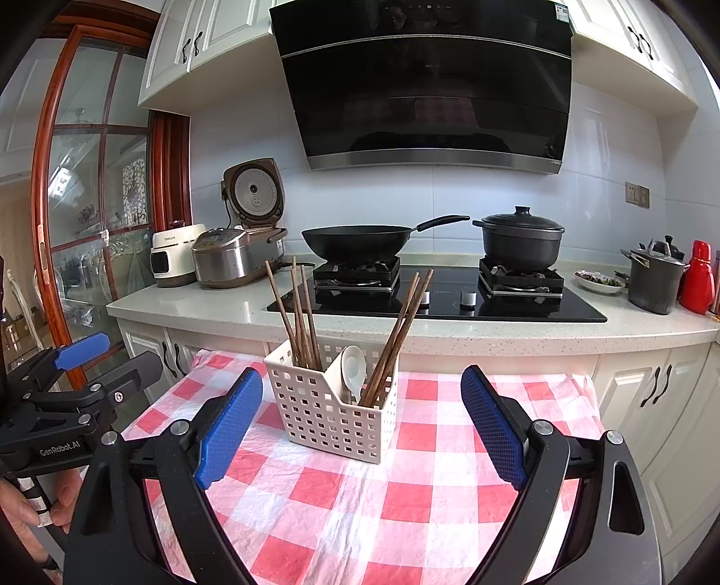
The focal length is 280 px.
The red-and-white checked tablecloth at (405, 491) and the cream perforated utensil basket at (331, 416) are 13 cm apart.
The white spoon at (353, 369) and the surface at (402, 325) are 9 cm apart.
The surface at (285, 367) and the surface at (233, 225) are 105 cm apart.
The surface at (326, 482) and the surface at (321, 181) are 101 cm apart.
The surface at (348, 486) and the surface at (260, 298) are 55 cm apart.
